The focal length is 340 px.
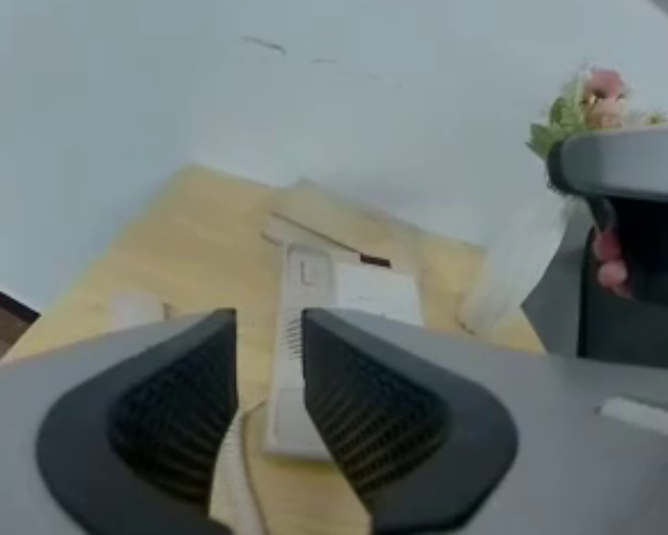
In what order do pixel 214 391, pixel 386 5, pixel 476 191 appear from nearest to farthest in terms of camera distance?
pixel 214 391 → pixel 386 5 → pixel 476 191

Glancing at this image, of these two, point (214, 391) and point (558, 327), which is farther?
point (558, 327)

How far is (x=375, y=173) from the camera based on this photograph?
627 millimetres

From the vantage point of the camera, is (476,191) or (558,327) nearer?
(476,191)

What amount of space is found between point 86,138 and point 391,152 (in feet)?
2.037

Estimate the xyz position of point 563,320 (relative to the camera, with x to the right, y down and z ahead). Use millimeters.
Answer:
(543, 153, 814)

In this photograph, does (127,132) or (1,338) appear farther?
(1,338)

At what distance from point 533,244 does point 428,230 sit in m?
0.301

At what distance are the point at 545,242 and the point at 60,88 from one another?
86.9cm

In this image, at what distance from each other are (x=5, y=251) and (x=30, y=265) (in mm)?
99

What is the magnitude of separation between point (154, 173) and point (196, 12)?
32.9 cm

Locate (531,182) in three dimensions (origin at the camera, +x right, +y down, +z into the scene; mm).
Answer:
(397, -145, 653)

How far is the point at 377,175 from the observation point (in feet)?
2.068

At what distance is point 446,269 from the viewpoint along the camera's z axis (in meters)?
0.613

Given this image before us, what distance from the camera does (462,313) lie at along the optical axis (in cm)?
50.8

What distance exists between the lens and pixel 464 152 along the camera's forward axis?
610mm

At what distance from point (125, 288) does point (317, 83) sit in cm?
43.4

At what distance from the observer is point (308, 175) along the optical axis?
2.051ft

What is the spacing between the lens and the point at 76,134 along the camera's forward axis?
559 mm

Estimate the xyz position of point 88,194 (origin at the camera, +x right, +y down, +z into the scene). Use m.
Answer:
(-0.540, -0.131, 0.642)

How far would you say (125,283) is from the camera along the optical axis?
13.79 inches

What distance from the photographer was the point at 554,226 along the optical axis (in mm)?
397

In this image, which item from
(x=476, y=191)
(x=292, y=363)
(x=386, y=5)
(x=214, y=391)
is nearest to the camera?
(x=214, y=391)
